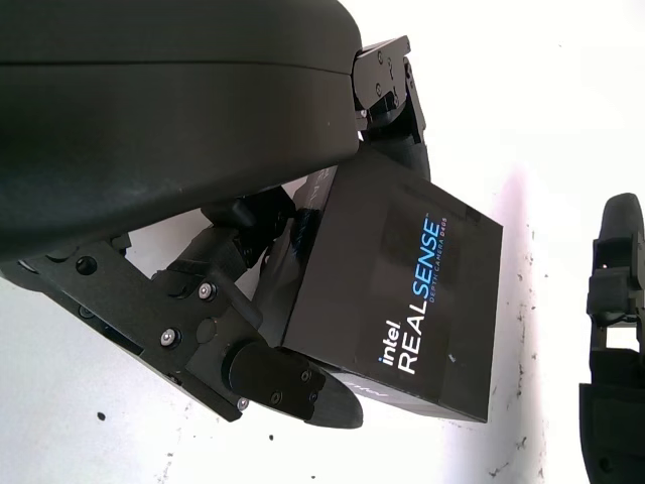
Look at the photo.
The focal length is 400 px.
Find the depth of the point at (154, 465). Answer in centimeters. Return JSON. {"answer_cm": 16.0}
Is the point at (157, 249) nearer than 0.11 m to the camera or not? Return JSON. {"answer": false}
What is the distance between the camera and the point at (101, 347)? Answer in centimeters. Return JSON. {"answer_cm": 16.1}
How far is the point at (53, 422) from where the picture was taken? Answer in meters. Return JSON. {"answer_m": 0.149}
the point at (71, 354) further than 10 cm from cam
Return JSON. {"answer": true}
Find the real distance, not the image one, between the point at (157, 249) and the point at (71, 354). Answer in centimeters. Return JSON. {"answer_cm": 5.3}
